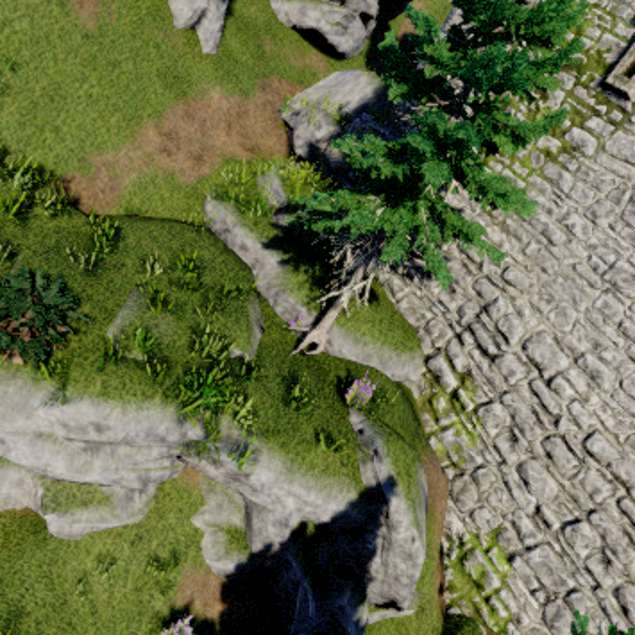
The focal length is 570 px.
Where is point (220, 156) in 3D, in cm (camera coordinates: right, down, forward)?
(-287, -481, 1639)

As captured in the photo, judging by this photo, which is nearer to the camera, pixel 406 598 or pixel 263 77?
pixel 406 598

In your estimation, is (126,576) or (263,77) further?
(263,77)

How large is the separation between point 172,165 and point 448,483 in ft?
34.5

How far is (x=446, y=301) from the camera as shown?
47.1 ft

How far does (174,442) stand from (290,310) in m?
4.86

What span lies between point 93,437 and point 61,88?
9.05 m

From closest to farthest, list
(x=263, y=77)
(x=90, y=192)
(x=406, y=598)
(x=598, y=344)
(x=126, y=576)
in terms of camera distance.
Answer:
(x=126, y=576), (x=406, y=598), (x=598, y=344), (x=90, y=192), (x=263, y=77)

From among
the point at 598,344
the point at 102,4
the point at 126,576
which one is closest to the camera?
the point at 126,576

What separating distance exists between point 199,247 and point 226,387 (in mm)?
4398

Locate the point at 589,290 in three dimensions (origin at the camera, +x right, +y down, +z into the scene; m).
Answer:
(5.83, -0.65, 12.48)

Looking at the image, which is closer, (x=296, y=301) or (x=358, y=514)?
(x=358, y=514)

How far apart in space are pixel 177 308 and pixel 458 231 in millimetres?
6126

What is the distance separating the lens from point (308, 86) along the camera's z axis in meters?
20.7

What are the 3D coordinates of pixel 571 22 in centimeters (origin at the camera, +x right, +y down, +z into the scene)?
(448, -523, 966)

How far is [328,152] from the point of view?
664 inches

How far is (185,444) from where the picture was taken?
10270 mm

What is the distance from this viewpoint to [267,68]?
19.2m

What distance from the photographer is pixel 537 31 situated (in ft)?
31.1

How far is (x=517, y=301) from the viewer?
13.4 metres

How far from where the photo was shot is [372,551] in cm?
1103

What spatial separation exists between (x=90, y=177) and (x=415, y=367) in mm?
9291

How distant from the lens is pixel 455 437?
13.8 m
